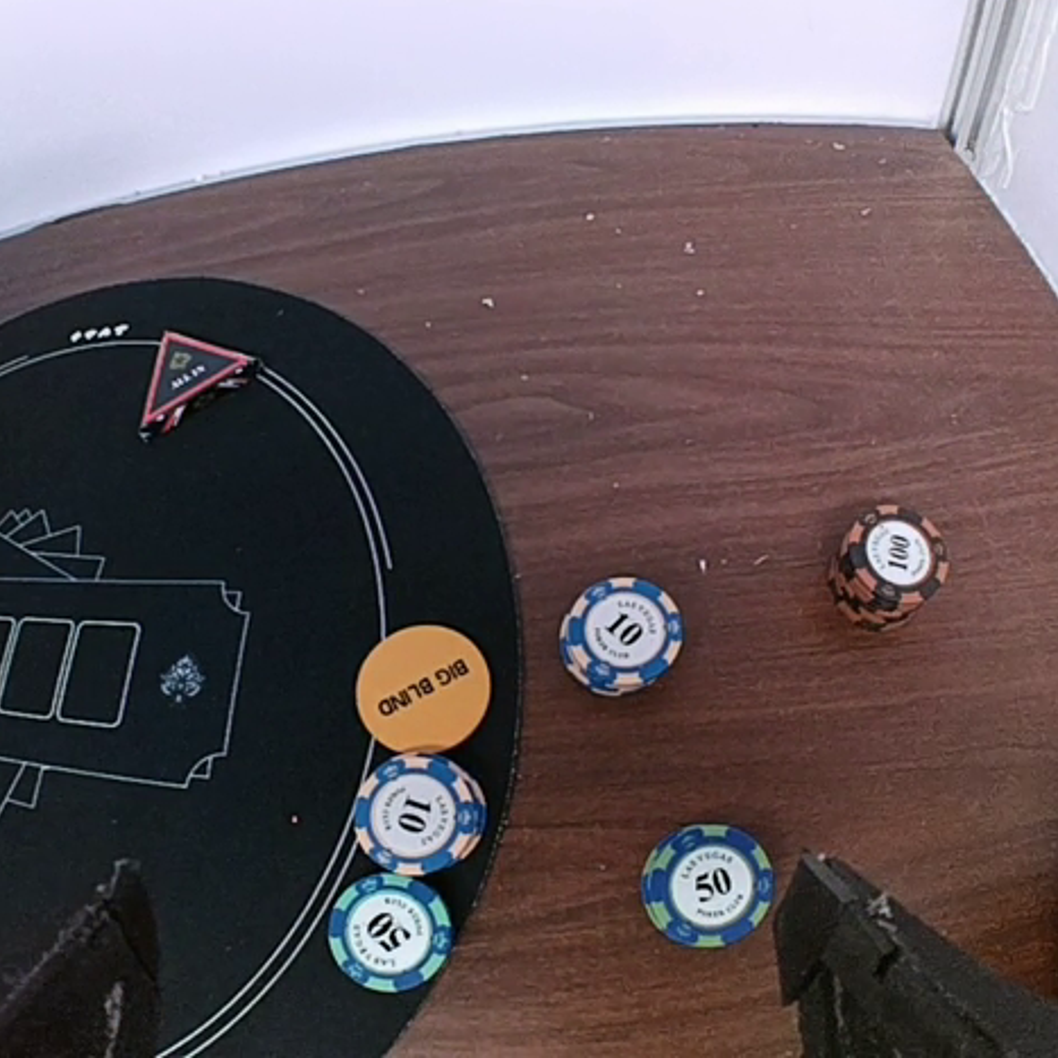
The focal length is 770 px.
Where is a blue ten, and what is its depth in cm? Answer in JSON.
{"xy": [621, 635], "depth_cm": 25.7}
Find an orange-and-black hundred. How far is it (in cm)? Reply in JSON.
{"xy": [889, 565], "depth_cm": 24.4}
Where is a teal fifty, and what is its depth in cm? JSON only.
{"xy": [707, 884], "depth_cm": 21.2}
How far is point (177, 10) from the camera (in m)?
0.391
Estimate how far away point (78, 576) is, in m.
0.319
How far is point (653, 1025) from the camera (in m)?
0.201
